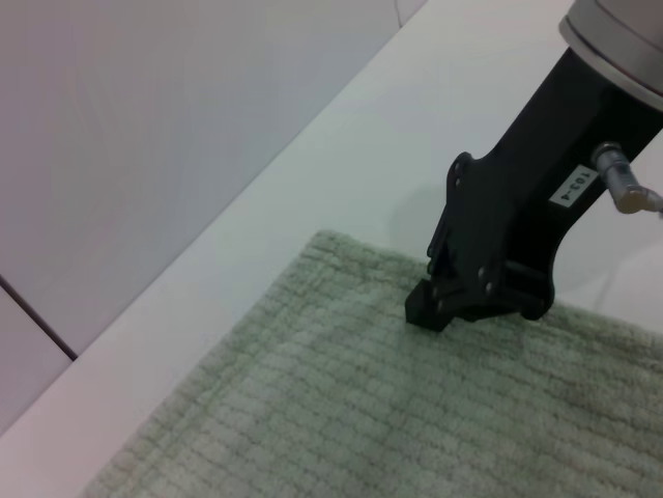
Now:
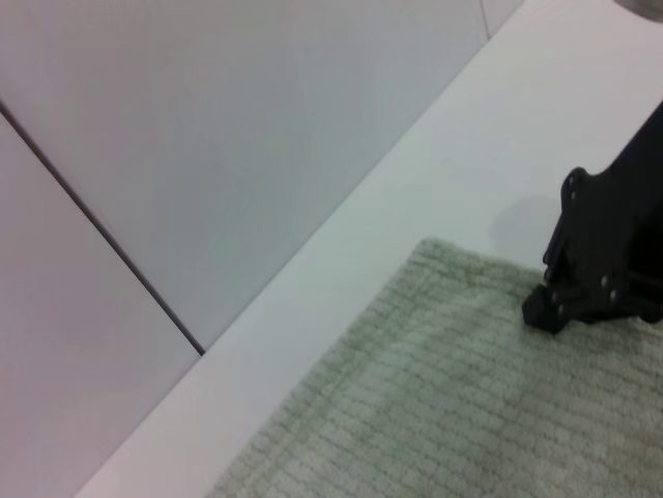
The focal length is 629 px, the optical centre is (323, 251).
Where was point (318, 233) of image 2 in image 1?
[212, 225]
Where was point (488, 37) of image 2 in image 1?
[400, 26]
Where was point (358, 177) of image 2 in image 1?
[258, 165]
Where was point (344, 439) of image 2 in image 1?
[218, 453]
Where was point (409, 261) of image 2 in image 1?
[302, 255]
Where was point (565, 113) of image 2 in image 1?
[471, 101]
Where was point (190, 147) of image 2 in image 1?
[50, 124]
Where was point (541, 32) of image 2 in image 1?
[452, 18]
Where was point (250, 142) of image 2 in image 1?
[126, 121]
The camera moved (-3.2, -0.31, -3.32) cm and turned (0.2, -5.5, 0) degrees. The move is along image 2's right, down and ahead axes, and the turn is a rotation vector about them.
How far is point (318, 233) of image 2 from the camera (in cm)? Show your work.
Same point in image 1: (212, 225)
Lens distortion: small
Without the rotation = (212, 225) rotated by (-0.2, 5.5, 0) degrees = (273, 228)
Parallax in x = 273 - 318 = -45 px
Pixels from centre = 273 - 323 = -50 px
Depth = (focal length * move right - pixels from centre * move ahead) / parallax = (629 * (-3.2) - (-50) * (-3.32)) / (-45) = (-2012.8 - 166) / (-45) = -2178.8 / (-45) = 48.4 cm
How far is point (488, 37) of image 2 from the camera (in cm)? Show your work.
Same point in image 1: (400, 26)
Lens distortion: small
Without the rotation = (400, 26) rotated by (-0.2, 5.5, 0) degrees = (462, 25)
Parallax in x = 462 - 488 = -26 px
Pixels from centre = 462 - 323 = 139 px
Depth = (focal length * move right - pixels from centre * move ahead) / parallax = (629 * (-3.2) - 139 * (-3.32)) / (-26) = (-2012.8 - (-461.48)) / (-26) = -1551.32 / (-26) = 59.7 cm
